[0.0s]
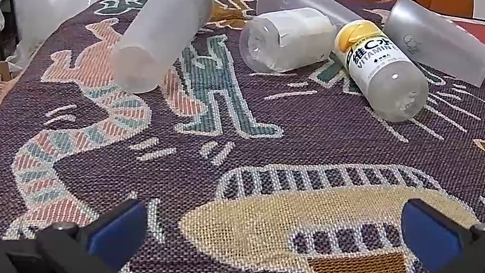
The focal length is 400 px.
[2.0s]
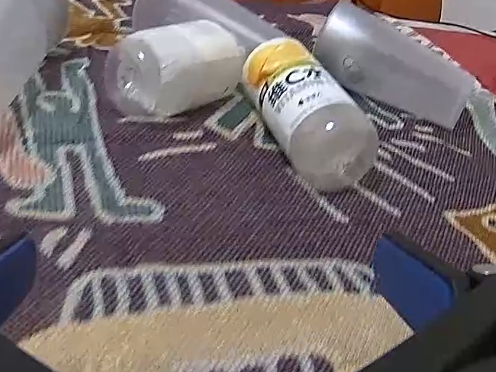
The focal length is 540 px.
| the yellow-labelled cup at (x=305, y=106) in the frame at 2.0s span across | 5.9 cm. |
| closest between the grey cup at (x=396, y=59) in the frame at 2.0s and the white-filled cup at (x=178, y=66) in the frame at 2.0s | The white-filled cup. |
